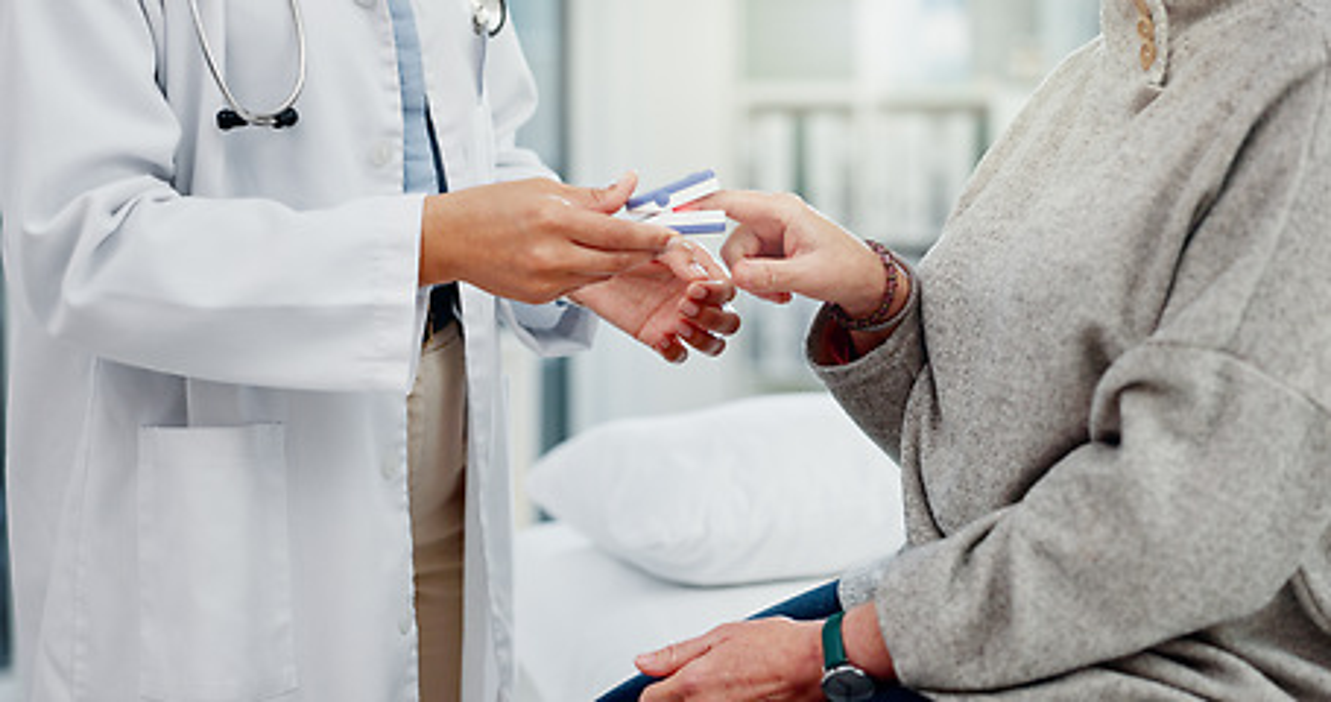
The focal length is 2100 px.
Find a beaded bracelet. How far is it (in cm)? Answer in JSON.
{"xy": [884, 305], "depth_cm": 151.1}
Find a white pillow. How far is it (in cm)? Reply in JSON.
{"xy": [729, 492], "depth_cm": 209.2}
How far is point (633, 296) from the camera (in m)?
1.682
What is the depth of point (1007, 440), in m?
1.408
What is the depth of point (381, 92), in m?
1.541
